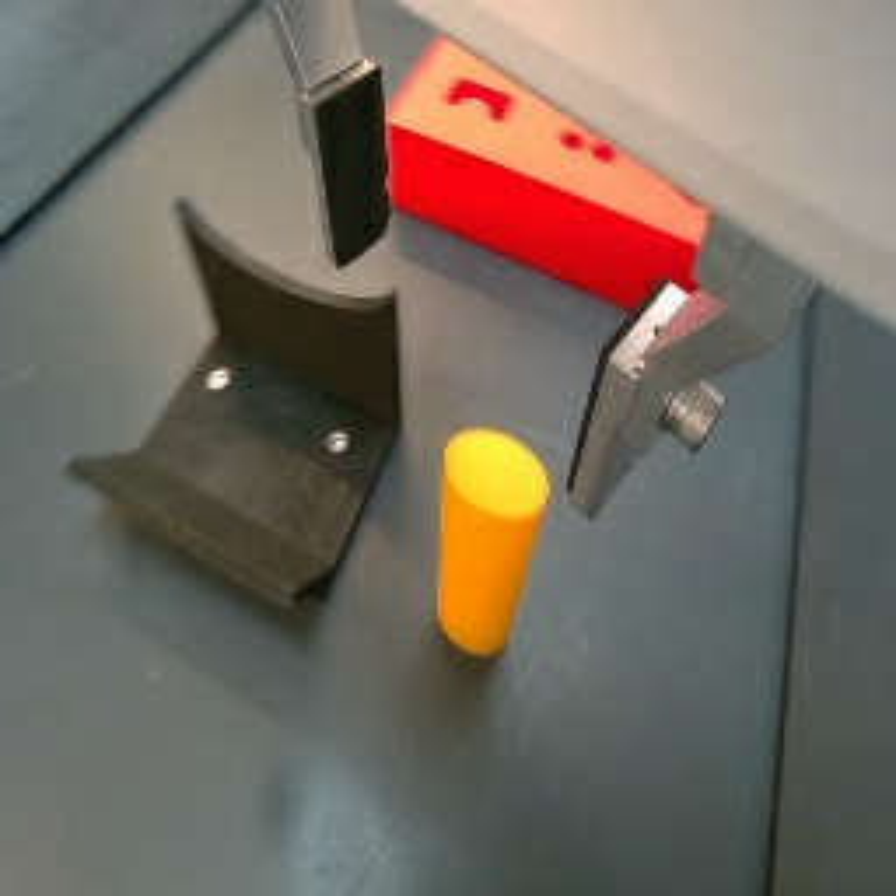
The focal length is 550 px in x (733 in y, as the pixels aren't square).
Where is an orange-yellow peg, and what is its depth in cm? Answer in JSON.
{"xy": [495, 491], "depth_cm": 17.3}
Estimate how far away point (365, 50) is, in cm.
47.0
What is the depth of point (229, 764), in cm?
22.9
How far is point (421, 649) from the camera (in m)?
0.253
